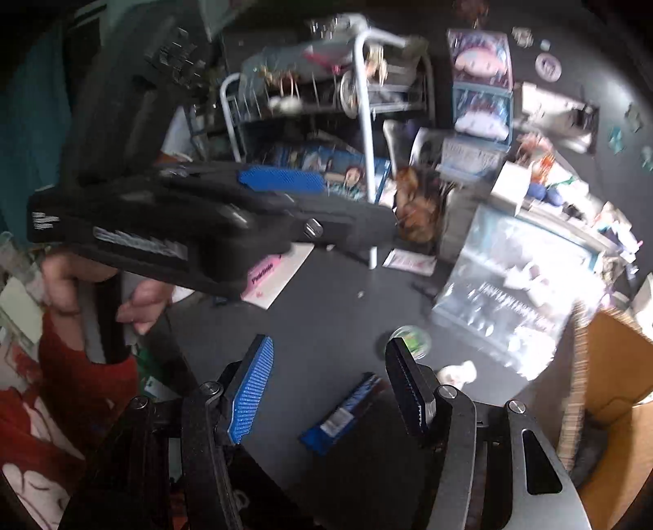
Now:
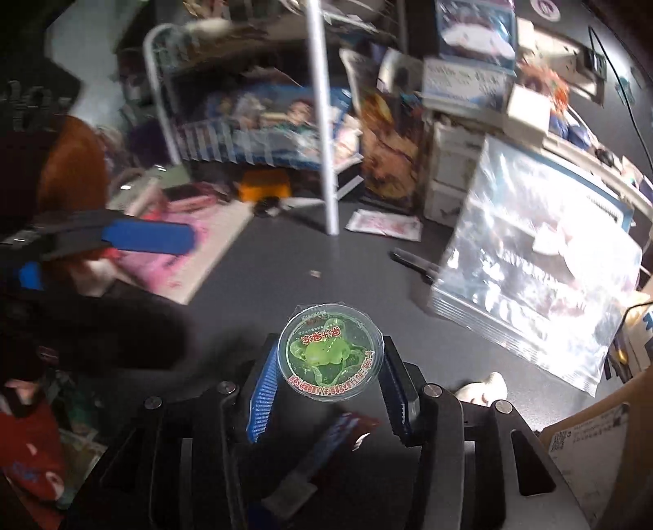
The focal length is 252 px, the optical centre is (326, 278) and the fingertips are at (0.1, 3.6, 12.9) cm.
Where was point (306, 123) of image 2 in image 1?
[357, 185]
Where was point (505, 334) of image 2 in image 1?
[481, 342]
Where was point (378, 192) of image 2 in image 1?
[407, 237]
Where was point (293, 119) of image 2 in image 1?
[348, 182]
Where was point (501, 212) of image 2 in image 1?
[483, 259]
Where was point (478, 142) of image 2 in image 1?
[475, 207]
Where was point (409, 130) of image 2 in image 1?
[431, 192]
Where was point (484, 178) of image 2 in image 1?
[474, 235]
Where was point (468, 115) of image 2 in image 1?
[470, 187]
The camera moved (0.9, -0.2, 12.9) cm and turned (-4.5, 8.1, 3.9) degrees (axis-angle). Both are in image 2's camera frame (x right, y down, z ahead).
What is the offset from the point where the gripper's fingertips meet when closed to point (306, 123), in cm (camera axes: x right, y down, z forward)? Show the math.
In image 1: (357, 185)
Lens distortion: too large to triangulate
Depth ≈ 25.4 cm
Right of the camera ≈ -2.3 cm
Down from the camera ≈ -18.1 cm
Offset = (right, down, depth) - fingertips = (-2.3, -18.1, 25.4) - (0.1, 3.6, 12.9) = (-2.4, -21.7, 12.5) cm
Between the fingers? no
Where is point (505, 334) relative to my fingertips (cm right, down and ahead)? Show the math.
In image 1: (481, 342)
Lens distortion: noticeable, but triangulation still works here
Corrected for the turn = (481, 342) rotated by (4.5, -8.1, -3.9) degrees = (437, 309)
Parallax in x = 437 - 505 = -68 px
Pixels from centre = 437 - 326 = 111 px
Depth = (focal length × move right - pixels from centre × move ahead) / parallax = (252 × 0.9 - 111 × 12.9) / (-68) = (226.8 - 1431.9) / (-68) = -1205.1 / (-68) = 17.7 cm
Right of the camera ≈ 15.9 cm
Down from the camera ≈ 4.9 cm
Offset = (right, down, depth) - fingertips = (15.9, 4.9, 17.7) - (0.1, 3.6, 12.9) = (15.8, 1.3, 4.8) cm
Between the fingers? no
